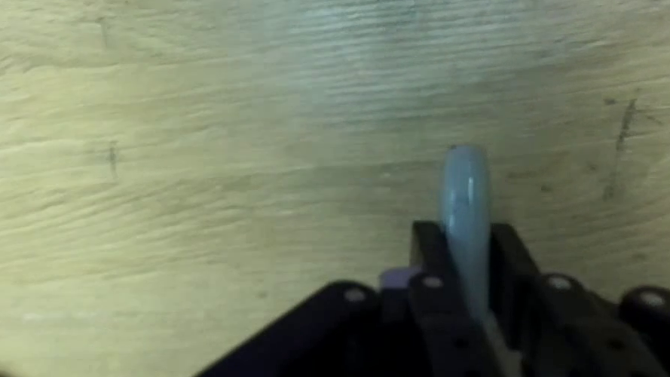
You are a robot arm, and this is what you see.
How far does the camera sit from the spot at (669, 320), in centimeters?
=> 11.0 cm
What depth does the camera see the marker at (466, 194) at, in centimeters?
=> 16.2 cm
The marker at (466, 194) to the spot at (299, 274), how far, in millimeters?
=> 122 mm
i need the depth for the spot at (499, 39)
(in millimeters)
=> 238 mm
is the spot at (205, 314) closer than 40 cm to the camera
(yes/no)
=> yes
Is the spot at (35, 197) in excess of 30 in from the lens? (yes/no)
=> no
